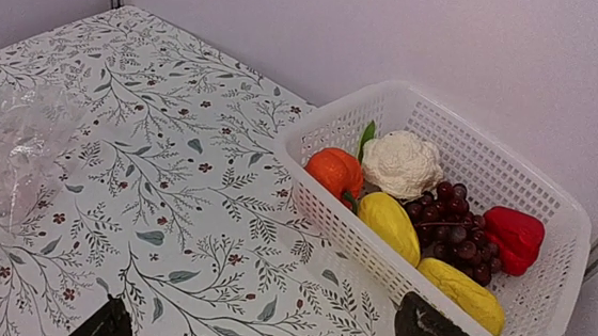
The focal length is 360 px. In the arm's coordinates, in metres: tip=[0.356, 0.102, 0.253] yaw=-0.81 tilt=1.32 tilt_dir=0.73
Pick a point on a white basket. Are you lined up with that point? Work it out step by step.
White basket: at (336, 213)
Going straight down, the gripper lands: below the image
Gap right in the image ≈ 0.083 m
Gap up in the image ≈ 0.151 m
Image right, in the arm's axes = (cos(yaw), sin(yaw)) = (cos(-0.81), sin(-0.81)) = (0.689, -0.724)
Image up, in the arm's axes = (-sin(yaw), cos(yaw)) = (0.724, 0.689)
Move = gap right × image right + gap up × image up = 0.083 × (0.689, -0.724) + 0.151 × (0.724, 0.689) = (0.167, 0.044) m
New position = tip + move = (0.356, 0.102) + (0.167, 0.044) = (0.523, 0.146) m
Length of the move = √(0.167² + 0.044²) = 0.173 m
Lined up (within 0.02 m)? 0.173 ≥ 0.02, so no
